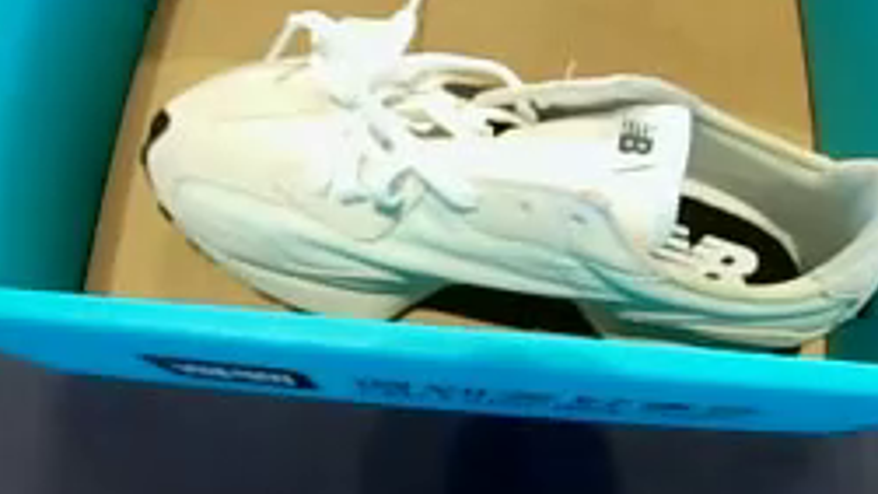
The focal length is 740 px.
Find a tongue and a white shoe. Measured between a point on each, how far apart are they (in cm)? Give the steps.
Tongue: at (620, 159), depth ≈ 21.7 cm
White shoe: at (355, 176), depth ≈ 23.6 cm
Offset across the image ≈ 8.4 cm
Depth offset = 23.6 − 21.7 = 1.9 cm
Total distance = √(offset across the image² + depth offset²) = √(8.4² + 1.9²) = 8.6 cm
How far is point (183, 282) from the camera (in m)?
0.309
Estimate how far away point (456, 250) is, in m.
0.238
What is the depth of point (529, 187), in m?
0.216
